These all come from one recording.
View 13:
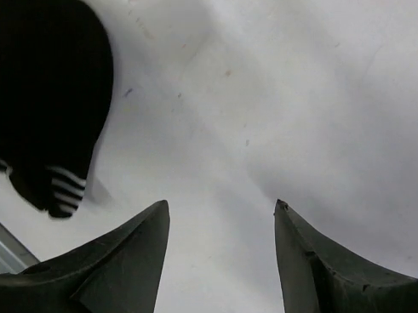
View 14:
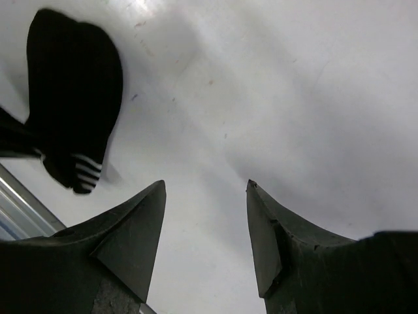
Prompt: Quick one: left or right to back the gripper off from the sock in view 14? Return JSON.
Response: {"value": "right"}

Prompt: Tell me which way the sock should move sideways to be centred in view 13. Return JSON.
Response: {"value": "right"}

